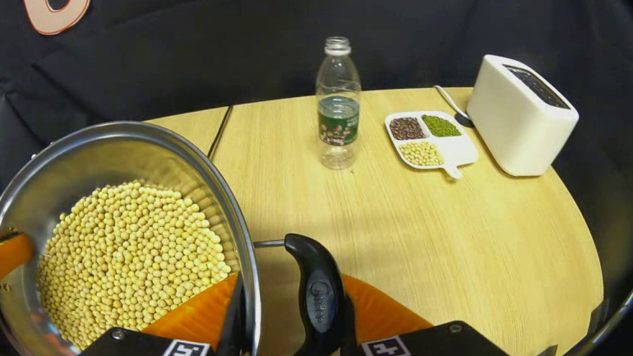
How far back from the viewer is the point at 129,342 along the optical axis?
56mm

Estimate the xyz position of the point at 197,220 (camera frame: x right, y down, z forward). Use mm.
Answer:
(-90, 37, 191)

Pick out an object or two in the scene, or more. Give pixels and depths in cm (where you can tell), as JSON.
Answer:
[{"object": "white toaster", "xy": [520, 114]}, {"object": "wooden table", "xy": [454, 246]}, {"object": "water bottle", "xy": [338, 106]}, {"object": "pot", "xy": [116, 143], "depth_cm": 17.5}]

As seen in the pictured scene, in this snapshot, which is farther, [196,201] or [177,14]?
[177,14]

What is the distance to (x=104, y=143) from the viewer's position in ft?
0.567

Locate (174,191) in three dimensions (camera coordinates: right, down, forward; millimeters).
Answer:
(-117, 13, 203)

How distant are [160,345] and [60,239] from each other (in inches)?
8.14

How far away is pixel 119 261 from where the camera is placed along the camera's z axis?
15.9 cm

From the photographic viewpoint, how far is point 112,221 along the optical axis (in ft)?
0.586

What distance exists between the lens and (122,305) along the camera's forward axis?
5.57 inches

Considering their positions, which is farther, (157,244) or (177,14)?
(177,14)

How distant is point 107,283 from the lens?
0.485ft

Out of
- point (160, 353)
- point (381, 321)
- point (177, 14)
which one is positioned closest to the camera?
point (160, 353)

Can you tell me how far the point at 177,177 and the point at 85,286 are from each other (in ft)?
0.457

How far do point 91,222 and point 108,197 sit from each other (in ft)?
0.105

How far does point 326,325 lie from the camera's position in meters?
0.105

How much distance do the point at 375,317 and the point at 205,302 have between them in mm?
74

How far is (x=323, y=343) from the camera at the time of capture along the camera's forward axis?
0.329ft
